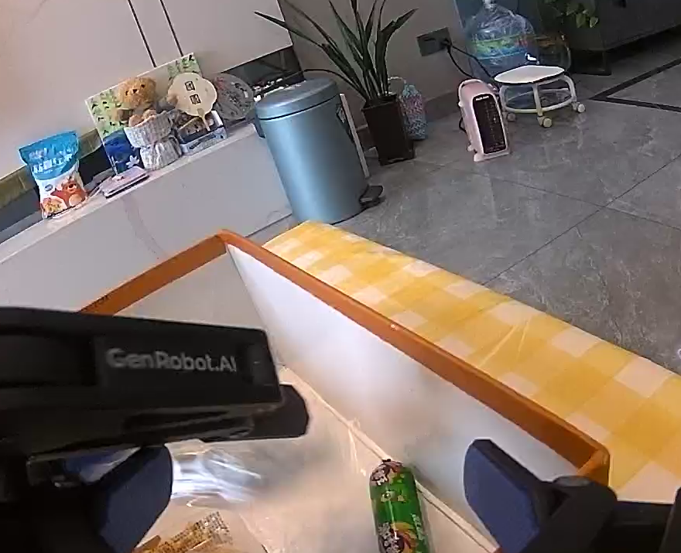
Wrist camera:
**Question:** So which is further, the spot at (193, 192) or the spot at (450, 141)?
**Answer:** the spot at (450, 141)

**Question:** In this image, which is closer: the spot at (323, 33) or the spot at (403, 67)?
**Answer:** the spot at (323, 33)

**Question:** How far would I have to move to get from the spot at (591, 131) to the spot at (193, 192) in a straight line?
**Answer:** 1.26 m

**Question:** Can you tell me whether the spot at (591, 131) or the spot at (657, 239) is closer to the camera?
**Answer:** the spot at (657, 239)

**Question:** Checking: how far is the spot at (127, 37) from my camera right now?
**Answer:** 1.66 m

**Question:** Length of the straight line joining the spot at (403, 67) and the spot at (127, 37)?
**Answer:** 1.05 m

